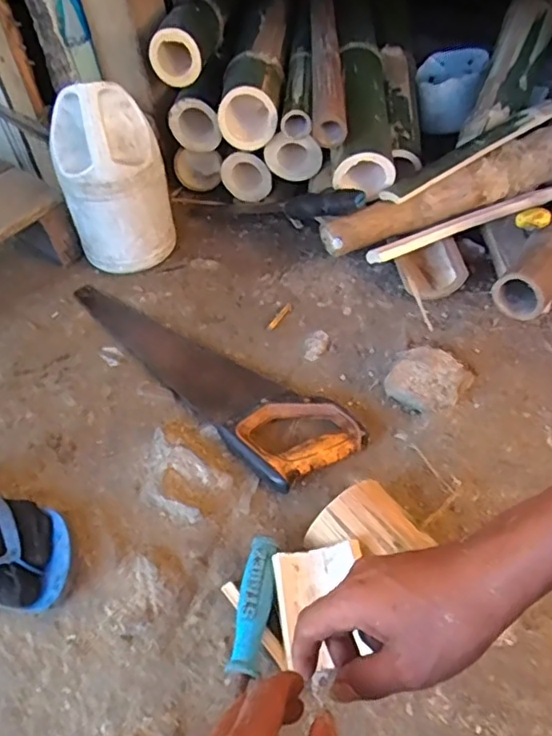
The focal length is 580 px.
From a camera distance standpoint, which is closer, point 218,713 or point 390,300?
point 218,713

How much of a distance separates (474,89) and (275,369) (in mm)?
675

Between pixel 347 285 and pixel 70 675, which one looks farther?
pixel 347 285

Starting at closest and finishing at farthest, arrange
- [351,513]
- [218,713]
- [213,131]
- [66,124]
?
1. [218,713]
2. [351,513]
3. [66,124]
4. [213,131]

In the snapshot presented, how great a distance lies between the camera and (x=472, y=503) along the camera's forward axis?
632mm

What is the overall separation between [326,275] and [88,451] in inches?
17.36

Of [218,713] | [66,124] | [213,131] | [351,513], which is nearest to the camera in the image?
[218,713]

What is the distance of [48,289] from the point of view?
3.107 ft

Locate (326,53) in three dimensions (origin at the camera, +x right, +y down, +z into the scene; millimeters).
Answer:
(81, -500, 910)

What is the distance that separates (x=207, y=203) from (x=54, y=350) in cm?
41.4

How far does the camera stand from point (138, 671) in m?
0.55

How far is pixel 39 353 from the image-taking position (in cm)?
85.6

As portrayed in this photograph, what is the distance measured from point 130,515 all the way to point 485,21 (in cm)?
118.6

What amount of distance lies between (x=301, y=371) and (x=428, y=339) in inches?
7.03

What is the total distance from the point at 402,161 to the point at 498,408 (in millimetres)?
449

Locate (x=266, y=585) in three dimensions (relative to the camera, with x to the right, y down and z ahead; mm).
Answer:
(-9, 209, 560)

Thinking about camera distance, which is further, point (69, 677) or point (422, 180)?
point (422, 180)

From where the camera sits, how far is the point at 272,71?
0.90 metres

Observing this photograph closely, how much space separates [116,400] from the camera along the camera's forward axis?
78.6cm

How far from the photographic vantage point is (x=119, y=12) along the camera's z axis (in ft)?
2.97

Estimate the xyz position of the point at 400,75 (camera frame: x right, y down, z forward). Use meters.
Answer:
(0.224, -0.527, 1.033)

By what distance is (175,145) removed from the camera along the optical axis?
102.5cm

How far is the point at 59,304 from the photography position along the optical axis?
0.92m
